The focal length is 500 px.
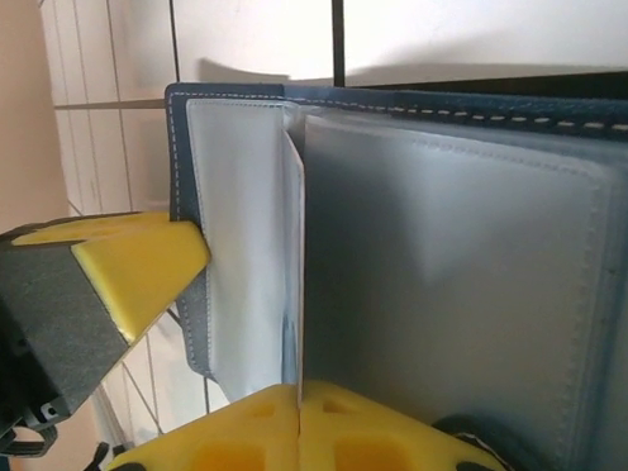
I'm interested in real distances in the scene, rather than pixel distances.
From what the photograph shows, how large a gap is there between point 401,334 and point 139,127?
0.620ft

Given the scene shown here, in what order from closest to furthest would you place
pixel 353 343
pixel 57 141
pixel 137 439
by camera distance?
1. pixel 353 343
2. pixel 137 439
3. pixel 57 141

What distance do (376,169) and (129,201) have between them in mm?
223

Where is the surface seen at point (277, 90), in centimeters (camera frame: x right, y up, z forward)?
(-0.9, 3.4, 11.7)

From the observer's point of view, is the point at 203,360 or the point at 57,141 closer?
the point at 203,360

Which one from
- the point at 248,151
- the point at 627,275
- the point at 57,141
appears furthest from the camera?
the point at 57,141

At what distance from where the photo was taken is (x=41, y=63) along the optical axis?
536mm

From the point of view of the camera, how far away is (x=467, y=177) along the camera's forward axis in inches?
2.89

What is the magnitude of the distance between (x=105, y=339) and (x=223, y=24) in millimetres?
100

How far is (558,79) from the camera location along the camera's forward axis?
0.064m

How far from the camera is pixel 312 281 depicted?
4.43 inches

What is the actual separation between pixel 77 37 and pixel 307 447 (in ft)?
1.158

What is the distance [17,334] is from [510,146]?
155mm

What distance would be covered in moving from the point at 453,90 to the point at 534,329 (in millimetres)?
37

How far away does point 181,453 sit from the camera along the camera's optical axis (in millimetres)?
67

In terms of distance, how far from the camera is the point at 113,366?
152 millimetres

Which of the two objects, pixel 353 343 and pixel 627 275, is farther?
pixel 353 343

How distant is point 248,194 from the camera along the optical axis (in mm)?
135

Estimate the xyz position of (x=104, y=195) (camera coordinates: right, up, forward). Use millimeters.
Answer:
(-147, 28, 342)

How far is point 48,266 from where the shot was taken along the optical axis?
0.468ft

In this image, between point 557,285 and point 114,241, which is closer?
point 557,285

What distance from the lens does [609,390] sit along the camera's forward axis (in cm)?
6.3

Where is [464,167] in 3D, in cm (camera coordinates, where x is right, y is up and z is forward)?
(2.2, 1.0, 7.4)
